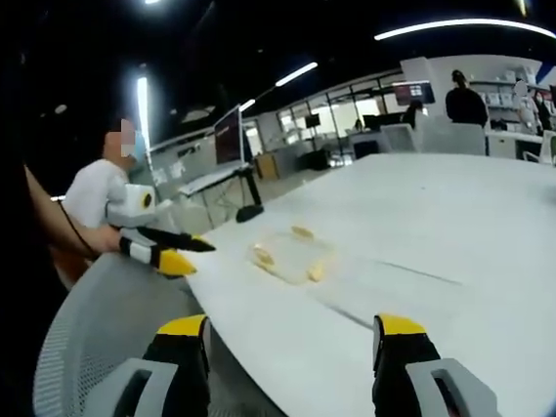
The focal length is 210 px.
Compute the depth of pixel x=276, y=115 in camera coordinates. Looks like 5064 mm.
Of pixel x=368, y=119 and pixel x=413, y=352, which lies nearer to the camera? Pretty sure it's pixel x=413, y=352.
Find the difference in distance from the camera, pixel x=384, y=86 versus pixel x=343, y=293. It's 3612 mm farther away.
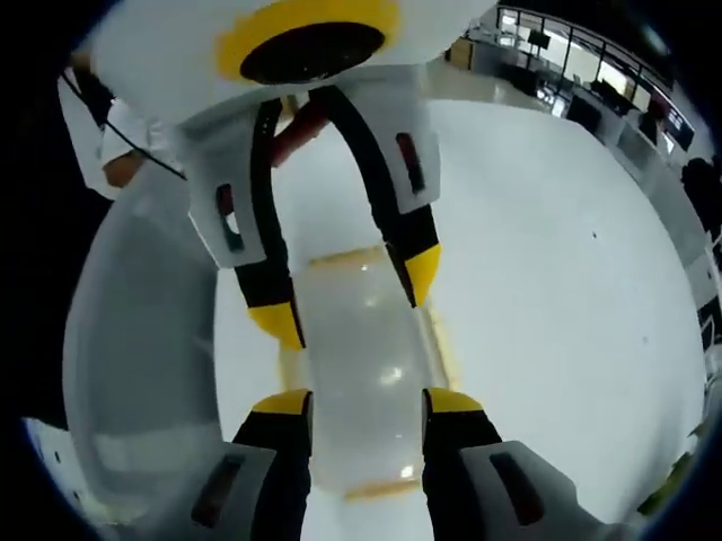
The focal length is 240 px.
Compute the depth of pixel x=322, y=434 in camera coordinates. Looks like 188 mm.
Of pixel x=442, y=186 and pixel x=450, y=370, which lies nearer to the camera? Pretty sure it's pixel x=450, y=370.
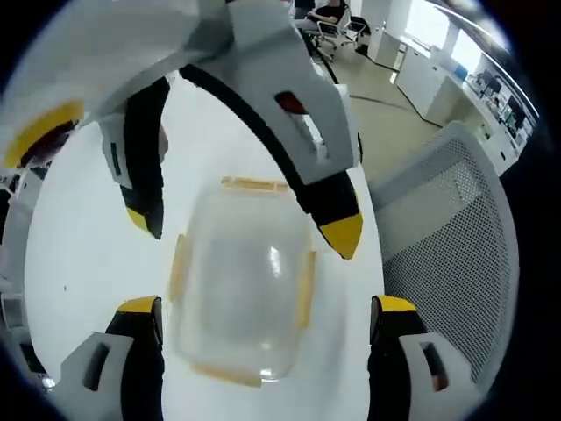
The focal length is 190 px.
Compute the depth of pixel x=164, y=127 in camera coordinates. Looks like 315 mm.
